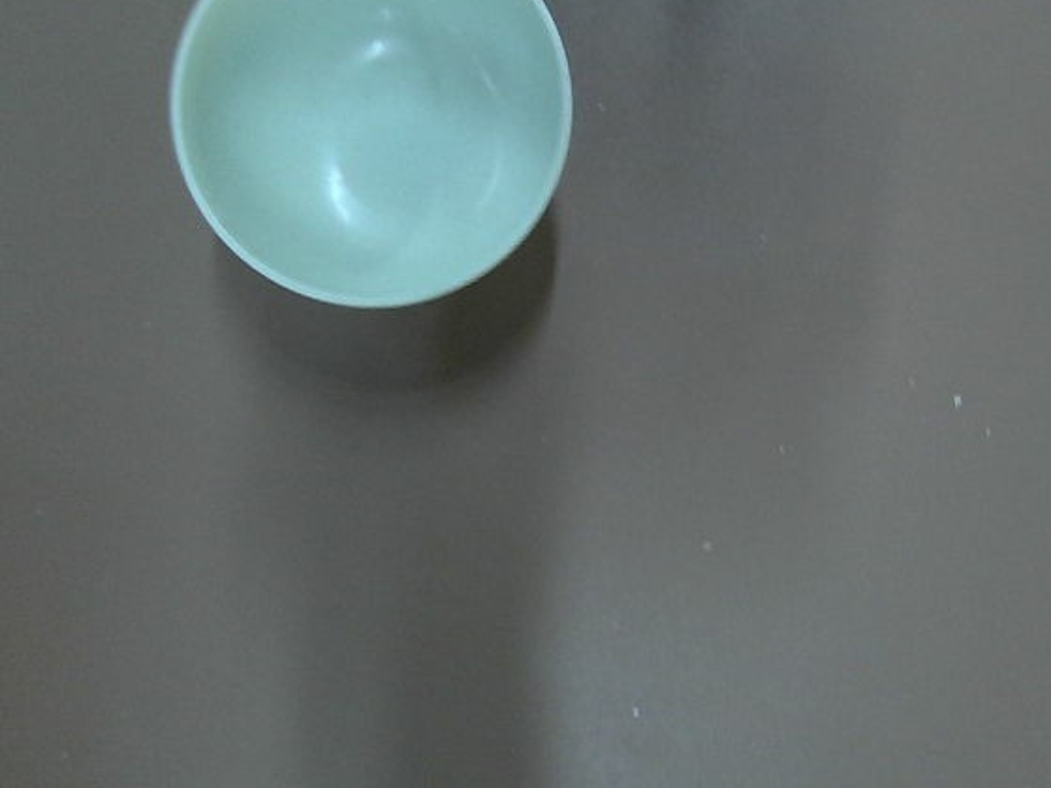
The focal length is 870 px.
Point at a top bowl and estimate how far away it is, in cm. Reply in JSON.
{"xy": [373, 94], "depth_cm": 34.6}
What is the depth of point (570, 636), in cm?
34.9
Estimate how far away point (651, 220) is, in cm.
35.0
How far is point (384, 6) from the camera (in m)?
0.33
